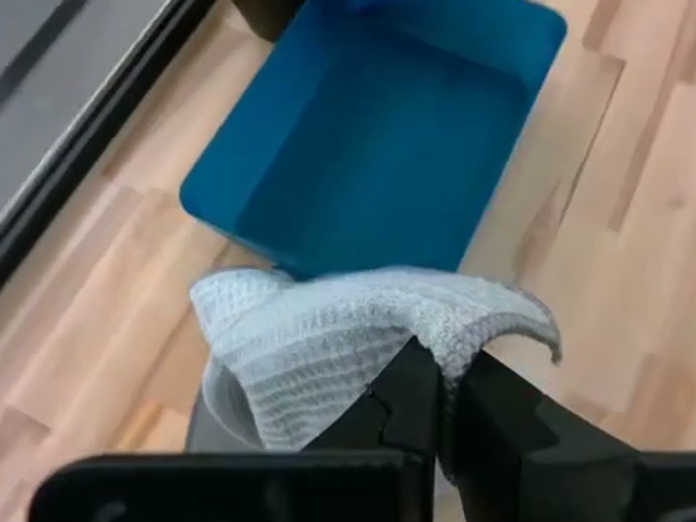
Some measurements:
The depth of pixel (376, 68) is 0.42 metres.
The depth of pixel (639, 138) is 0.37 metres.
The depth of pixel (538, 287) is 0.35 metres.
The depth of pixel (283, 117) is 0.39 metres.
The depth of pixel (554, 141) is 0.38 metres.
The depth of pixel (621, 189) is 0.36 metres.
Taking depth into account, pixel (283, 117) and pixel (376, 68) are 0.09 metres apart.
